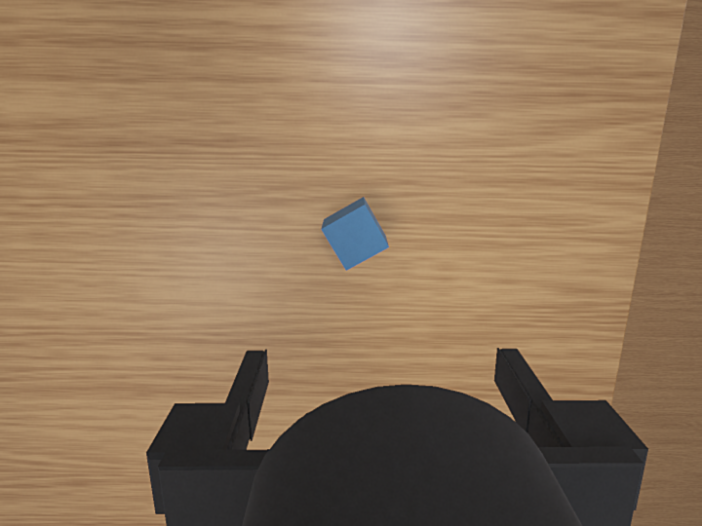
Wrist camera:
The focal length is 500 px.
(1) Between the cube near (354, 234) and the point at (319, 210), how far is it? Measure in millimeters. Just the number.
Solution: 56
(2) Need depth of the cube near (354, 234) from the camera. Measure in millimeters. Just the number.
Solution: 437
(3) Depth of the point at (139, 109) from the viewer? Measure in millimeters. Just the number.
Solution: 449
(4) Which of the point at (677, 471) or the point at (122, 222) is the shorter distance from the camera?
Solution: point at (122, 222)
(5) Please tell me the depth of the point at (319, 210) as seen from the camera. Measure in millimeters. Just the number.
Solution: 475
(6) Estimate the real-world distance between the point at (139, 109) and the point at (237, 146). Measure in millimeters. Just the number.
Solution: 91
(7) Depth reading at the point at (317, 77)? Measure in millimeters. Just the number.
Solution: 441
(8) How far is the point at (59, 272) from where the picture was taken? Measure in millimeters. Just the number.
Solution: 492
